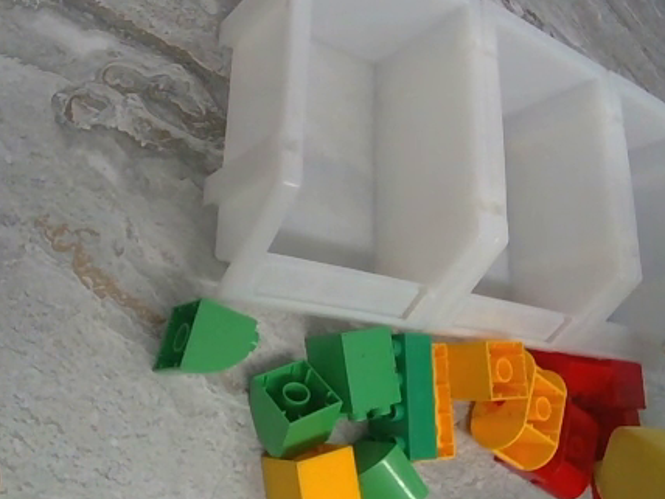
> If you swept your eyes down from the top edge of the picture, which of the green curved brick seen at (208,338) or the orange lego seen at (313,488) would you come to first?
the green curved brick
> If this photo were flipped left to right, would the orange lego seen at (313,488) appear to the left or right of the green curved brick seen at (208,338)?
left
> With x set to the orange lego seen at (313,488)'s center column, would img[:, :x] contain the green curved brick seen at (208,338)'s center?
yes
